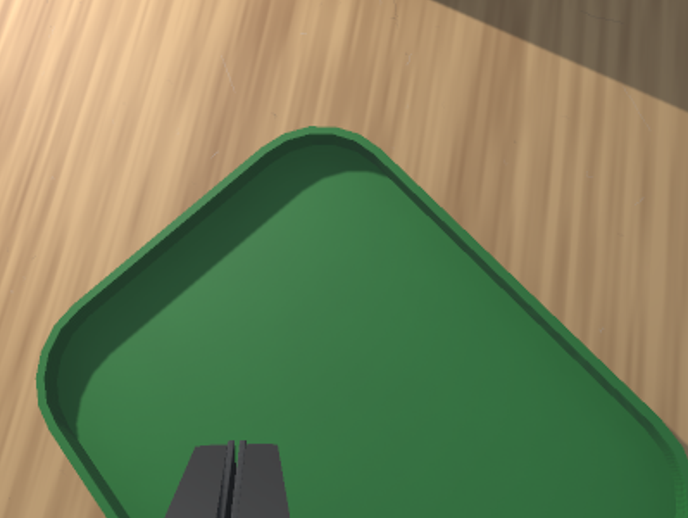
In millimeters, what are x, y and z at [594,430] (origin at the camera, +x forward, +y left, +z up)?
(243, -86, -59)

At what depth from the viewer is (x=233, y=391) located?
0.259 meters

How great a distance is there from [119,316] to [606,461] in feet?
0.613

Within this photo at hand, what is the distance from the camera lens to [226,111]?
0.299 m

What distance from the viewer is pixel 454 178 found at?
0.279m

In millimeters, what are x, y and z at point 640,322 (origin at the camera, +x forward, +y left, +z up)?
(256, -107, -23)

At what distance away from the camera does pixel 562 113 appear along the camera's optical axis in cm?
28.3

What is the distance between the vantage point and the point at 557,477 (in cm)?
24.0

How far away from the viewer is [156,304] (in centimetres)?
27.2

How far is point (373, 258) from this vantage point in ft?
0.884

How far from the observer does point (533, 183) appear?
0.903 feet
